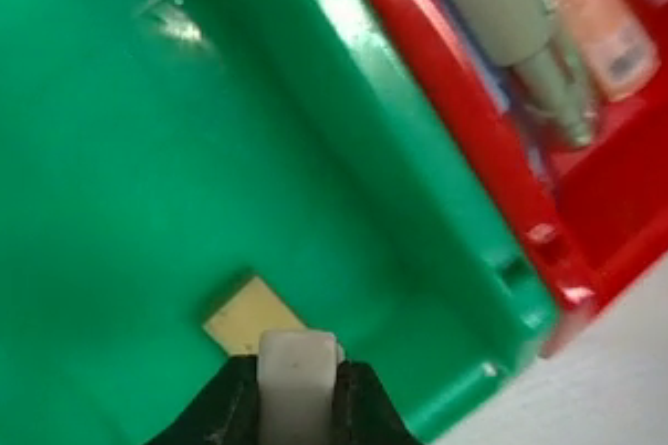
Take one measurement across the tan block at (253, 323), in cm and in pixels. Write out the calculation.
Actual size ≈ 2.1 cm
Edge pixels: (225, 350), (280, 299)
Size in pixels = √((280 − 225)² + (350 − 299)²) = 75 px
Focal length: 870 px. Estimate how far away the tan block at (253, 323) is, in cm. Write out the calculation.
Distance = focal length × actual size ÷ size in pixels = 870 × 2.1 ÷ 75 = 24.4 cm
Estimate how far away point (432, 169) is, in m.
0.182
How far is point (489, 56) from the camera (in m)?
0.246
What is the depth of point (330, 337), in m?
0.137
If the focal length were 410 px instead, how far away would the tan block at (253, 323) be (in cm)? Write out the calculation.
Distance = focal length × actual size ÷ size in pixels = 410 × 2.1 ÷ 75 = 11.5 cm
